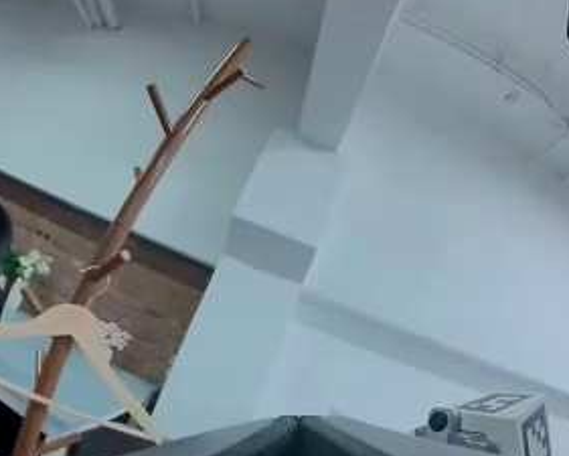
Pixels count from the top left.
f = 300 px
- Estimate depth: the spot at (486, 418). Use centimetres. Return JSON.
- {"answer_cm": 17.8}
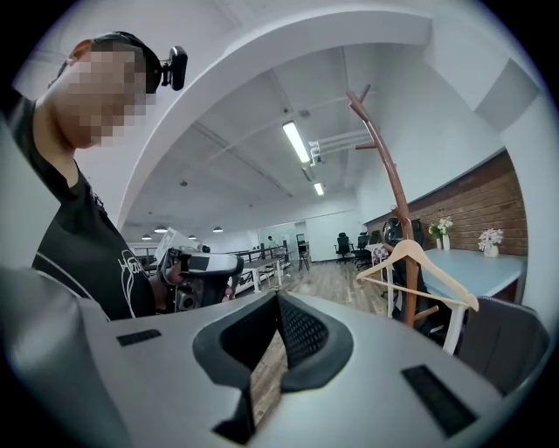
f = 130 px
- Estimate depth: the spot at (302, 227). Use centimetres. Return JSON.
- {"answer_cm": 589.3}
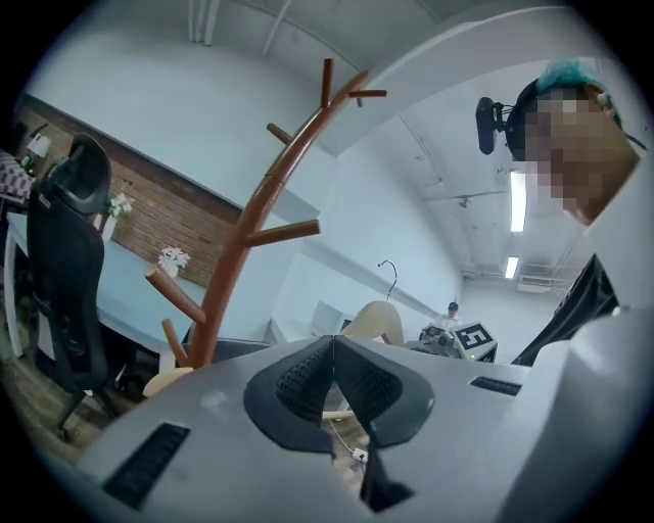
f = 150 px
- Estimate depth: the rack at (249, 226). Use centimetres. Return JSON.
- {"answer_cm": 16.9}
